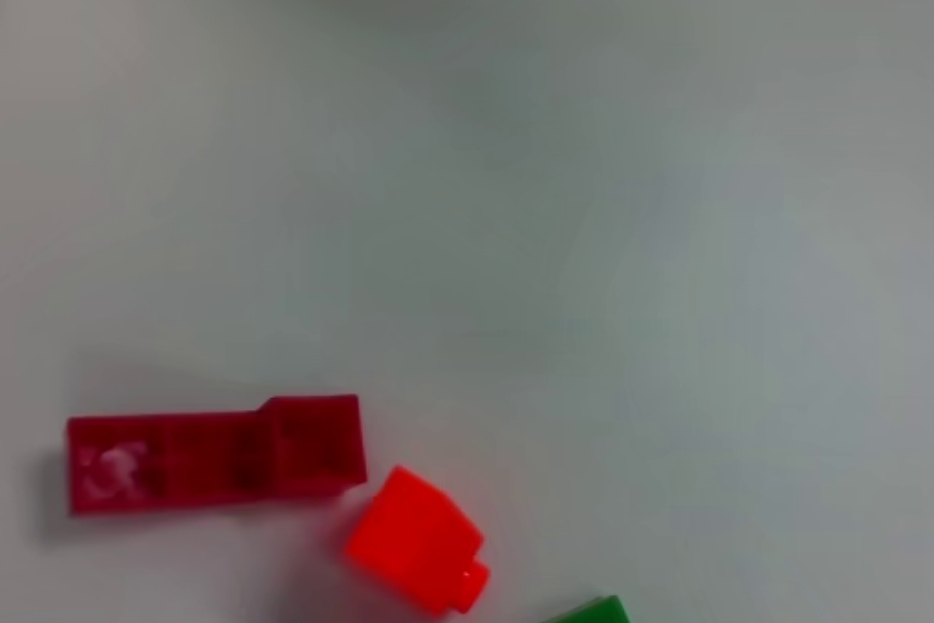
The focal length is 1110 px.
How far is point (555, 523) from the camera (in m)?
0.20
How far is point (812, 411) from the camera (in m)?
0.21
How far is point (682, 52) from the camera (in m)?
0.22
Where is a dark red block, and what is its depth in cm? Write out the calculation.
Pixel: (215, 457)
Opposite edges: (67, 464), (363, 445)
Span in the image = √((363 - 67)² + (464 - 445)²) = 297 px
True span ≈ 4.8 cm
Distance = focal length · true span / span in the image = 1110 · 4.8 / 297 = 17.9 cm
